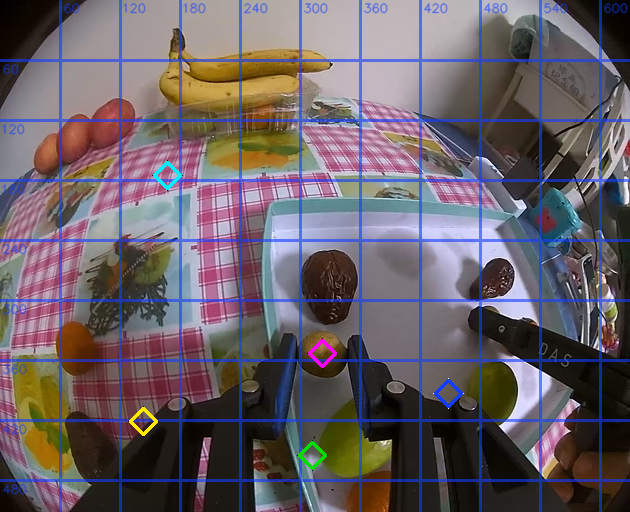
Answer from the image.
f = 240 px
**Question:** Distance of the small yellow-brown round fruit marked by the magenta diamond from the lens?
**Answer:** Around 108 millimeters

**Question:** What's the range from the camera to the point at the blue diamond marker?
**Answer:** Around 140 millimeters

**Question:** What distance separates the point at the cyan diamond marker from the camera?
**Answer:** Around 187 millimeters

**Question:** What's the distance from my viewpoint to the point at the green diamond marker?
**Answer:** Around 111 millimeters

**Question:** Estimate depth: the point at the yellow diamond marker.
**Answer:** Around 100 millimeters

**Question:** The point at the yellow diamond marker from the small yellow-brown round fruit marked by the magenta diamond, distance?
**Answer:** Around 124 millimeters

